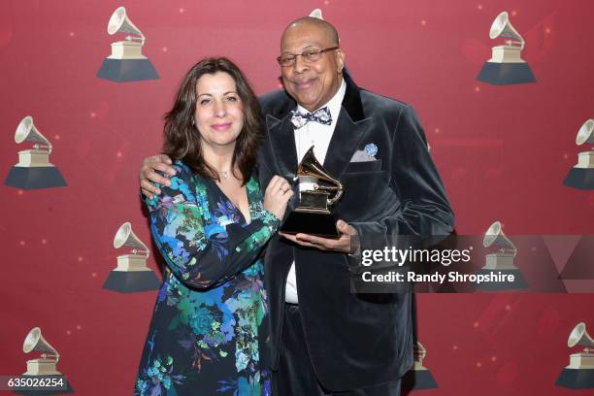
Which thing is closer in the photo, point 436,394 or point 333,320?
point 333,320

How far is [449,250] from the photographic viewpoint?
3451 millimetres

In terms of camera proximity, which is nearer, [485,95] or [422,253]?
[422,253]

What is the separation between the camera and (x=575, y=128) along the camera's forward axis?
11.3 feet

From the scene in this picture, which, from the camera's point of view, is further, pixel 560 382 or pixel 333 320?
pixel 560 382

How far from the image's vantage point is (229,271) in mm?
2178

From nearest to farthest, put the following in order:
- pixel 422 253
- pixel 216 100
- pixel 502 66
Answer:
pixel 216 100, pixel 422 253, pixel 502 66

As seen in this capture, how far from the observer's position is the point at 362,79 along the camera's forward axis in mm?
3361

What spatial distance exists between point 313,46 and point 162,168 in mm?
745

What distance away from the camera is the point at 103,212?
3.39 m

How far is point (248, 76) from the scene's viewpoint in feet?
11.0

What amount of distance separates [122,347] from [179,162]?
1.54 meters

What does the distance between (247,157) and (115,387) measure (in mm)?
1691

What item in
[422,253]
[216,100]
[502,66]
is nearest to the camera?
[216,100]

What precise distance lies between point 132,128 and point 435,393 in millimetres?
2056

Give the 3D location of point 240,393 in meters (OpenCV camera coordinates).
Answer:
(-0.19, 0.65, 2.28)

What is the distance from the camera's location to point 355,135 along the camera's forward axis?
249cm

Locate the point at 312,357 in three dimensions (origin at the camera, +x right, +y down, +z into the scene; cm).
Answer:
(5, 58, 247)

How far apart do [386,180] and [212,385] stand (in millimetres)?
955

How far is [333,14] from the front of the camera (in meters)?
3.31

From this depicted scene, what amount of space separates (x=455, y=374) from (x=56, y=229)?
2.16 m

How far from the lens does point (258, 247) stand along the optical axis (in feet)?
7.24

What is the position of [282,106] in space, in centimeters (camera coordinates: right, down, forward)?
(-6, -36, 270)
